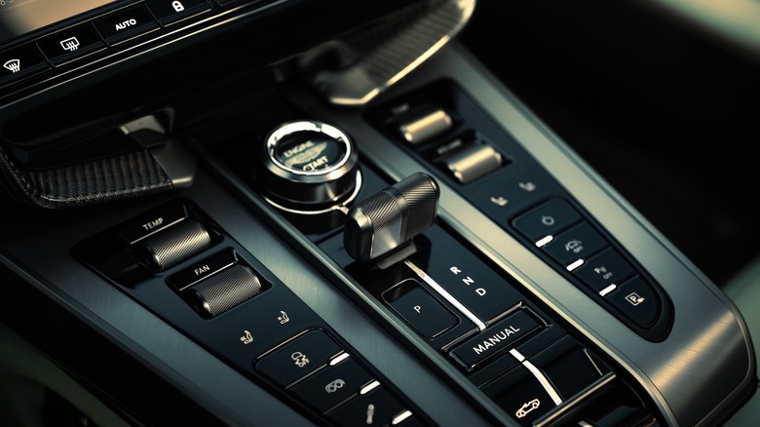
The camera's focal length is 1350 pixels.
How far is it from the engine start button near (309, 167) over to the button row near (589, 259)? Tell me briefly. Approximately 0.147 m.
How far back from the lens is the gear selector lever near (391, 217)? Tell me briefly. The camera is 0.622 m from the gear selector lever near (391, 217).
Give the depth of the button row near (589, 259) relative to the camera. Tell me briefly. I'd say 0.672 m.
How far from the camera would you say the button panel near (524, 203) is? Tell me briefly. Depth: 0.692 m.
